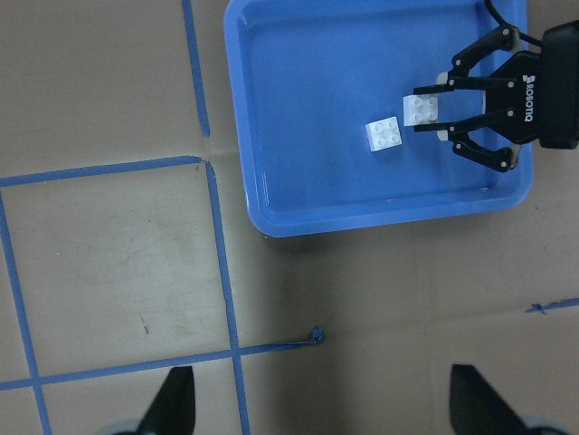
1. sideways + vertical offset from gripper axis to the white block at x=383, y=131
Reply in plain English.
It needs 8.9 centimetres to the right and 12.0 centimetres up.
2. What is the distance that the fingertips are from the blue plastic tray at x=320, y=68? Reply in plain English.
39.8 centimetres.
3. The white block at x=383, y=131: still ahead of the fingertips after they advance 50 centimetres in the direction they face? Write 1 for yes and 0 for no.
0
